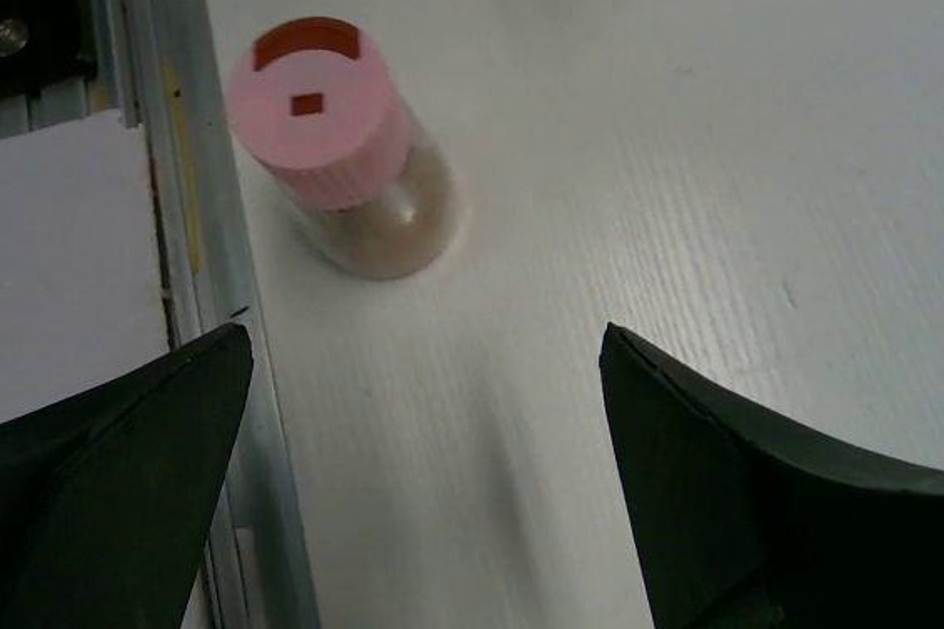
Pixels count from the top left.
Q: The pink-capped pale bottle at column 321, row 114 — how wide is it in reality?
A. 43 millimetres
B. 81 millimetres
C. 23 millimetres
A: A.
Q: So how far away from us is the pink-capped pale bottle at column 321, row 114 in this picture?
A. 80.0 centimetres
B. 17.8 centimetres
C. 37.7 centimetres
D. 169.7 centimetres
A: B.
